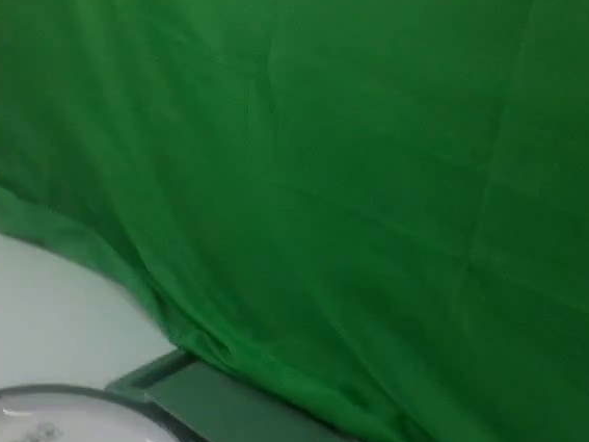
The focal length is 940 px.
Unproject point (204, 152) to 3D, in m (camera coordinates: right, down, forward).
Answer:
(-0.074, -0.056, 0.780)

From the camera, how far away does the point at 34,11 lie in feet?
2.88

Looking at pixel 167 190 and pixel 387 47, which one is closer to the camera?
pixel 387 47

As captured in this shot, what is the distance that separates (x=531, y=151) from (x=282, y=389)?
26.9 centimetres

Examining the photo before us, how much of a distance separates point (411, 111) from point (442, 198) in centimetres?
6.3

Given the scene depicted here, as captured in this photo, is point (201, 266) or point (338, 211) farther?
point (201, 266)

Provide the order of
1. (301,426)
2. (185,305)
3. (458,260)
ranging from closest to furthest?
(458,260)
(301,426)
(185,305)

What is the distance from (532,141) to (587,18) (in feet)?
0.27

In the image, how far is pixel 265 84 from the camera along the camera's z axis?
731mm

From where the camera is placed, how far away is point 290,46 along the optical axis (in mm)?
710

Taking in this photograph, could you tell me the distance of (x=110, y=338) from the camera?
0.77 m

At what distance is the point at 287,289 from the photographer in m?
0.75

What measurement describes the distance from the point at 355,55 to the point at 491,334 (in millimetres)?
217

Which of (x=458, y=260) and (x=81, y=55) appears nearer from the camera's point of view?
(x=458, y=260)

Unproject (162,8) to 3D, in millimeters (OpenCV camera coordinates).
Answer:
(-107, -171, 782)

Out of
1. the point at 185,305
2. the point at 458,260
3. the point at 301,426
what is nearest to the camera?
the point at 458,260

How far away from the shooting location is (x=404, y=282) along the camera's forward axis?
682 mm

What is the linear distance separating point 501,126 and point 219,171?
25.3 cm

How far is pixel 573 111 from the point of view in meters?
0.58

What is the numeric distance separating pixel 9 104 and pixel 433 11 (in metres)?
0.47

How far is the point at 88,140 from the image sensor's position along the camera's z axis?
859 mm

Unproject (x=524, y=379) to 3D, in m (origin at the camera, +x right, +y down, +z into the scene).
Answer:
(0.157, 0.108, 0.638)

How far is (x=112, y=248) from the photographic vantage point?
86.6cm
